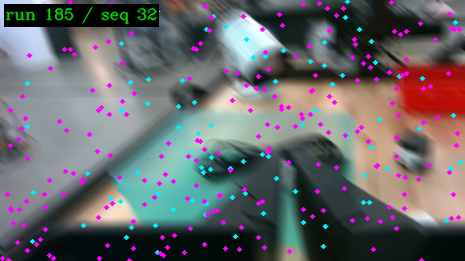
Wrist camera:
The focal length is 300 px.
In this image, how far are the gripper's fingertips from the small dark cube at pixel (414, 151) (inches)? Approx. 14.2 inches
